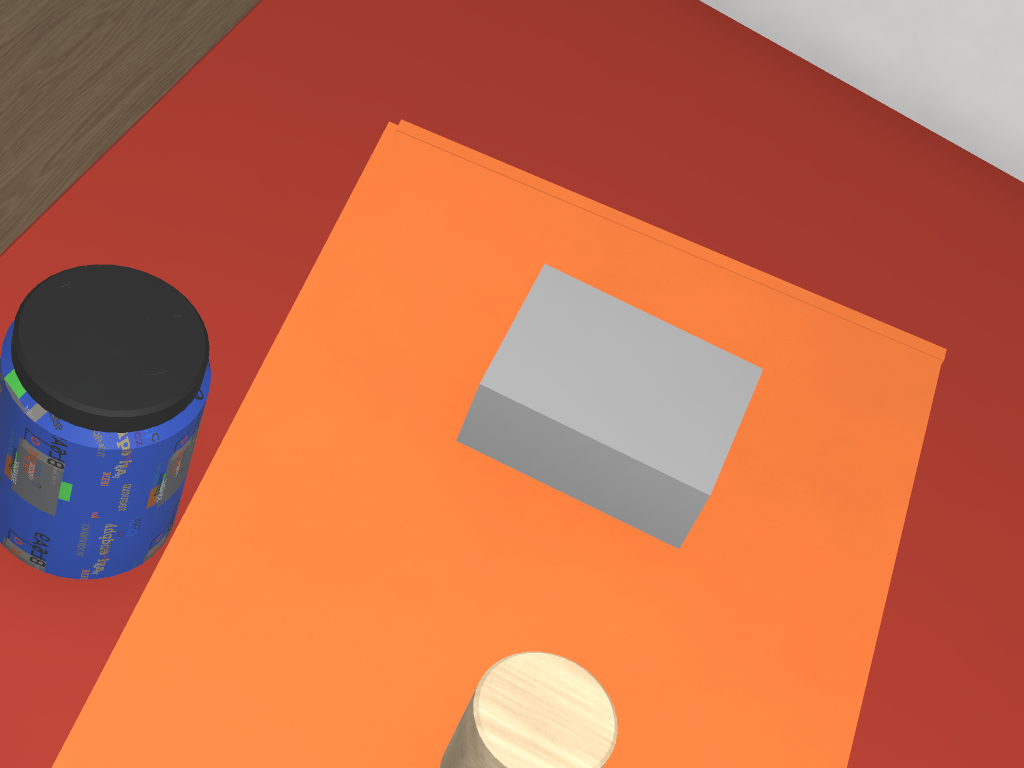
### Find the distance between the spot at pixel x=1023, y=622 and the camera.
around 1153 mm

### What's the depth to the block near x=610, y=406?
around 682 mm

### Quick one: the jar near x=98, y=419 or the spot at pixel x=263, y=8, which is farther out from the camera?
the spot at pixel x=263, y=8

